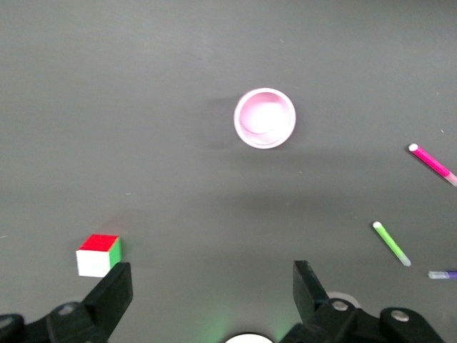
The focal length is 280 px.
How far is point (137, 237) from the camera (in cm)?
58.9
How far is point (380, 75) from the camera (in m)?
0.48
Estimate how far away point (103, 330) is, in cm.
12.2
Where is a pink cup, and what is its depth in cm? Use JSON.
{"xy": [264, 118], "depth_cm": 50.0}
